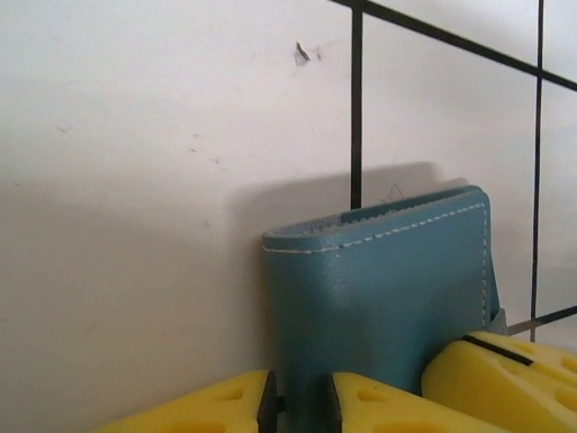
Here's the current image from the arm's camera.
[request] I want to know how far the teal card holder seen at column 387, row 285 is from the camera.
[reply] 10.2 centimetres
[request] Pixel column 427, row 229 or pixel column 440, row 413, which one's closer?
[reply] pixel column 440, row 413
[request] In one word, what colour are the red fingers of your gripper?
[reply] Yellow
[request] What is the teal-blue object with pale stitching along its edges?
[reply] A wallet or card holder
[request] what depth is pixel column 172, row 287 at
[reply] 8.9 centimetres
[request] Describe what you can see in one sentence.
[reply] A teal-blue stitched wallet or card holder is by my yellow gripper fingers, against a white surface with black lines.
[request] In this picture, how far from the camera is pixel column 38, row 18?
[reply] 7.5 centimetres
